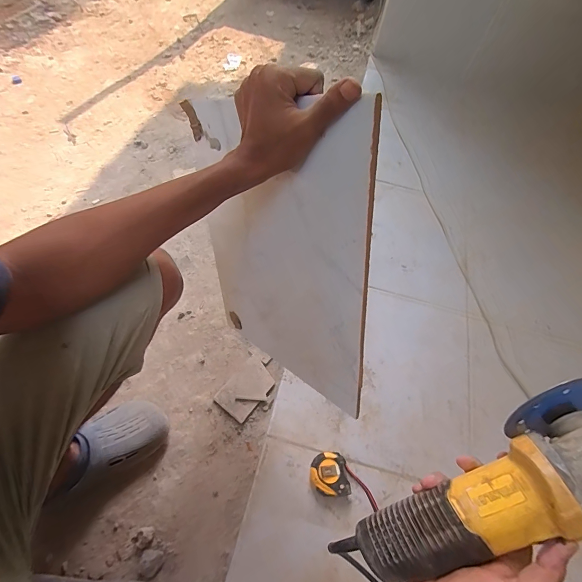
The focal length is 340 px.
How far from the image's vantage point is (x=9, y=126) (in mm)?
1321

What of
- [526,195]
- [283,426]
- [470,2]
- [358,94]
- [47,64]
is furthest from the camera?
[47,64]

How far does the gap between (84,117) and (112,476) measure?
133.7 cm

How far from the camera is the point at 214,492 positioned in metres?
0.662

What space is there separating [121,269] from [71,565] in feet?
1.884

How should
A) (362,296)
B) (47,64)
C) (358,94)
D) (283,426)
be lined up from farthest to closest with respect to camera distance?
(47,64), (283,426), (362,296), (358,94)

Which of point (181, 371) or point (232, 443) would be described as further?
point (181, 371)

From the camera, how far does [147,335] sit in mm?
420

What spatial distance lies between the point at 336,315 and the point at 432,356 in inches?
18.57

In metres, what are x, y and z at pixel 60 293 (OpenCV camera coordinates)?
(-0.229, 0.002, 0.342)

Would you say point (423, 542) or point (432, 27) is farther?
point (432, 27)

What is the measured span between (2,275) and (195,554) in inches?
22.73

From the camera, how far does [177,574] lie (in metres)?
0.592

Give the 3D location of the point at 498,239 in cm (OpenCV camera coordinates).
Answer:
(64.0, -15.8, 106.0)

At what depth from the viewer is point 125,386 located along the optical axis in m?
0.762

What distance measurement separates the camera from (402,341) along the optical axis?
0.801 m

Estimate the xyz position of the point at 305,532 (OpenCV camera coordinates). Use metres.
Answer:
(0.024, 0.421, 0.599)

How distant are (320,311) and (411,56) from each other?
155.8cm

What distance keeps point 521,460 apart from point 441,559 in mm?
110

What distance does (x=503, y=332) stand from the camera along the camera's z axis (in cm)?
85.8

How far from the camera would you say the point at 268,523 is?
60.5cm

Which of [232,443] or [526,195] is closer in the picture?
[232,443]

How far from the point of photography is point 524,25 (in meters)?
1.284
